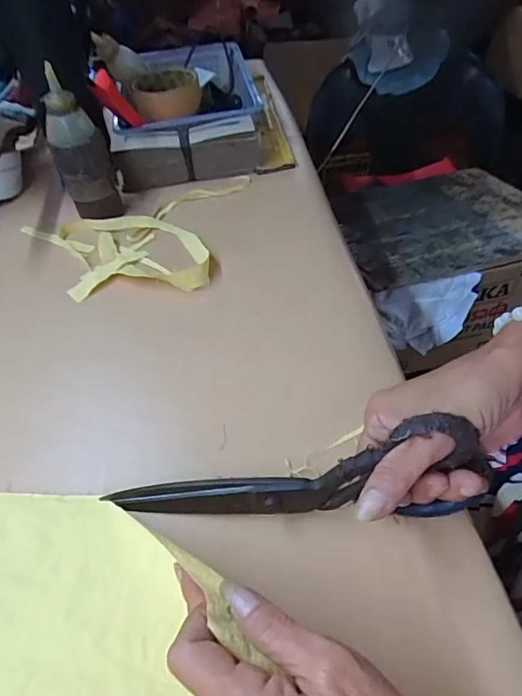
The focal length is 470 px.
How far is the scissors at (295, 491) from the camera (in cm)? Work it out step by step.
Edge pixels: (126, 511), (472, 423)
Actual size across the view ≈ 21.1 cm
Size in pixels = √((472 − 126)² + (511 − 423)²) = 357 px
Distance from the camera = focal length × actual size / size in pixels = 470 × 21.1 / 357 = 27.8 cm
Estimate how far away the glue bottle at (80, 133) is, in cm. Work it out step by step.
Edge pixels: (45, 61), (107, 218)
Actual size across the view ≈ 16.7 cm
Size in pixels = √((107 − 45)² + (218 − 61)²) = 169 px
Distance from the camera = focal length × actual size / size in pixels = 470 × 16.7 / 169 = 46.4 cm
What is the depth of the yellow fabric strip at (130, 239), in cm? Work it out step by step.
Edge pixels: (22, 232), (251, 180)
Actual size across the view ≈ 23.7 cm
Size in pixels = √((251 − 22)² + (232 − 180)²) = 235 px
Distance from the camera = focal length × actual size / size in pixels = 470 × 23.7 / 235 = 47.4 cm
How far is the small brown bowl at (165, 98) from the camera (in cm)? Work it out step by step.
Edge pixels: (131, 94), (201, 94)
Actual size across the view ≈ 8.7 cm
Size in pixels = 201 − 131 = 70 px
Distance from the camera = focal length × actual size / size in pixels = 470 × 8.7 / 70 = 58.4 cm
